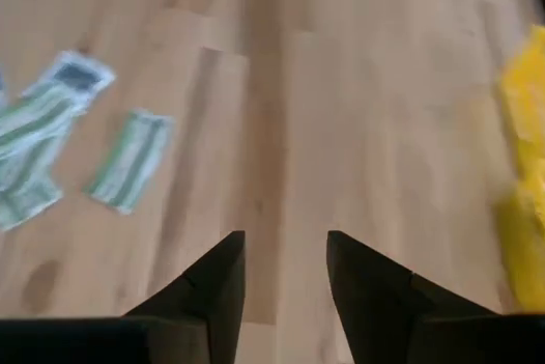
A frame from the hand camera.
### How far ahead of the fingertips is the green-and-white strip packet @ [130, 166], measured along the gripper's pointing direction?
Still 14.6 centimetres.

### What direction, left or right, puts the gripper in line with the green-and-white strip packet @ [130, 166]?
Confirmed: left.

